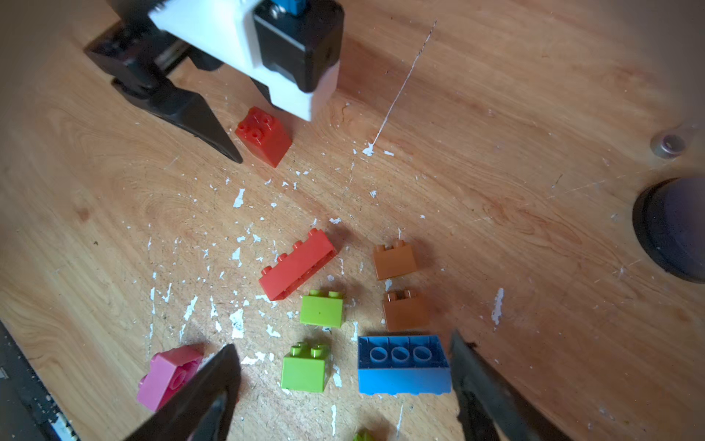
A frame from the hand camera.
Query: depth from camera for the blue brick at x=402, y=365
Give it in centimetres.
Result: Depth: 17.8 cm.
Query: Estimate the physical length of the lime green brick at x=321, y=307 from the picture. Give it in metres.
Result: It comes to about 0.032 m.
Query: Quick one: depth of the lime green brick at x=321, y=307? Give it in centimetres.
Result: Its depth is about 18.9 cm.
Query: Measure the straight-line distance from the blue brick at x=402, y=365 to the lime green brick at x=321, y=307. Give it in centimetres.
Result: 7.0 cm
